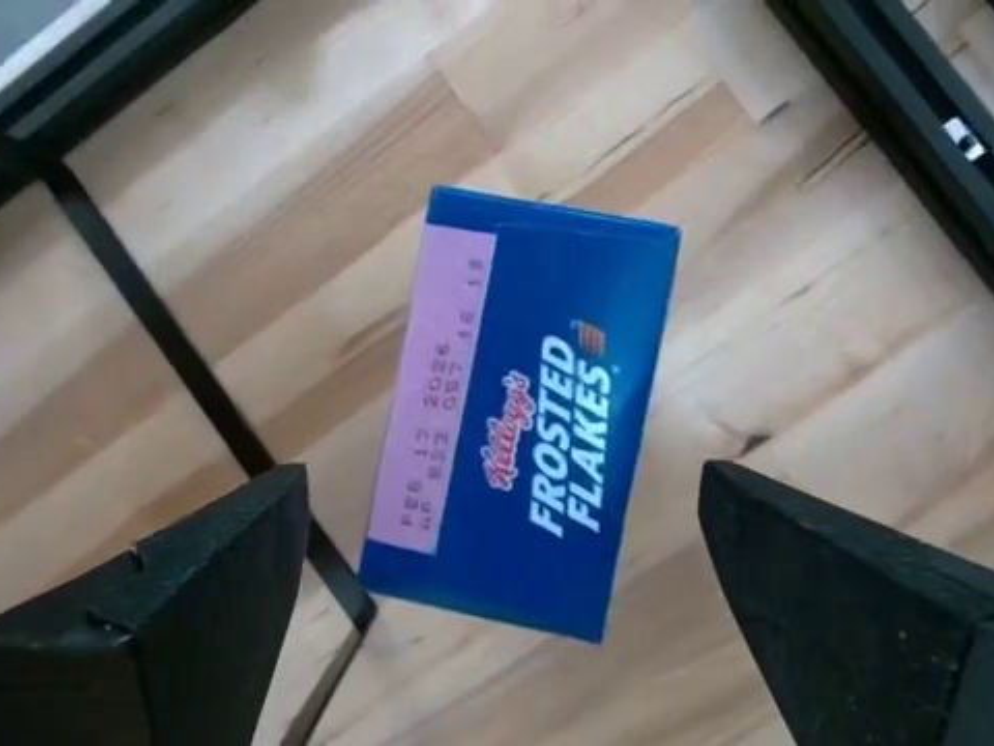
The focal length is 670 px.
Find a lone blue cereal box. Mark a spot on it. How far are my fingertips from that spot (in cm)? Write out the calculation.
Where the fingertips would meet: at (513, 489), depth ~ 10.9 cm
Lone blue cereal box: at (522, 407), depth ~ 11.2 cm
Forward = object depth - fingertip depth = 11.2 - 10.9 = 0.3 cm
Right of the fingertips ~ 0.2 cm
Down from the fingertips ~ -1.3 cm
Total distance = sqrt(forward**2 + right**2 + down**2) = sqrt(0.3**2 + 0.2**2 + (-1.3)**2) = 1.3 cm
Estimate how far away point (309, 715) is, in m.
0.241
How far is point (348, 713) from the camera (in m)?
0.241
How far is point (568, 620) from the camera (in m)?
0.113
